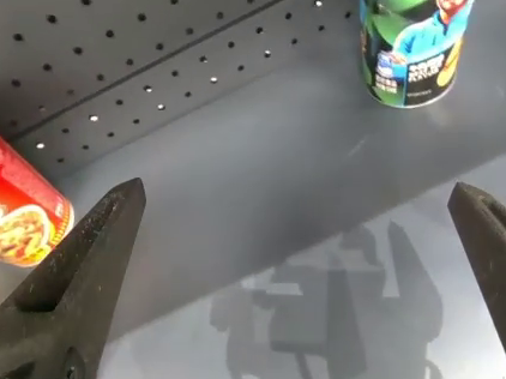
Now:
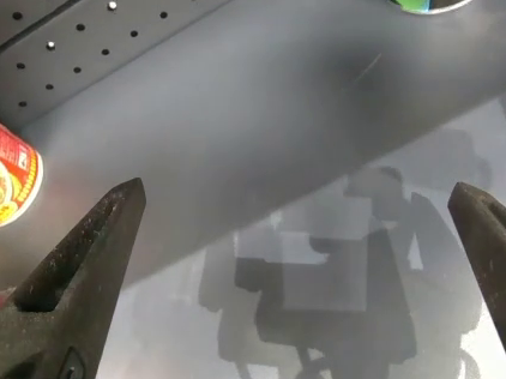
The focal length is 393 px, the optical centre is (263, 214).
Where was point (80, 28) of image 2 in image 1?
[119, 102]
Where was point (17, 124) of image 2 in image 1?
[54, 177]
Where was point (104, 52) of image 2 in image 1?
[135, 121]
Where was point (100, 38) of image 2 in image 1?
[133, 111]
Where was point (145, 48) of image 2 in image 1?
[170, 119]
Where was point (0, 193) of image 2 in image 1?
[39, 237]
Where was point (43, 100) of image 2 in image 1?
[78, 157]
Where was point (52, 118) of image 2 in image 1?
[84, 173]
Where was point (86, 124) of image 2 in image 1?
[116, 180]
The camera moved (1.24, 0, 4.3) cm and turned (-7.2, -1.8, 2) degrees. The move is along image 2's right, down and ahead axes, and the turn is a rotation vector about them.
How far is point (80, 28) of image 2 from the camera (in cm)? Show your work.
Match in image 1: (119, 102)
Lens distortion: small
Corrected for the turn = (119, 102) rotated by (7.2, 1.8, -2) degrees = (122, 53)
Disparity in x = 122 - 80 = 42 px
Pixels from centre = 122 - 263 = -141 px
Depth = (focal length * move right - pixels from centre * move ahead) / disparity = (393 * 1.24 - (-141) * 4.3) / 42 = (487.32 - (-606.3)) / 42 = 1093.62 / 42 = 26.0 cm
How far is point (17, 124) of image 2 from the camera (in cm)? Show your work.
Match in image 1: (54, 177)
Lens distortion: small
Corrected for the turn = (54, 177) rotated by (7.2, 1.8, -2) degrees = (64, 135)
Disparity in x = 64 - 17 = 47 px
Pixels from centre = 64 - 263 = -199 px
Depth = (focal length * move right - pixels from centre * move ahead) / disparity = (393 * 1.24 - (-199) * 4.3) / 47 = (487.32 - (-855.7)) / 47 = 1343.02 / 47 = 28.6 cm
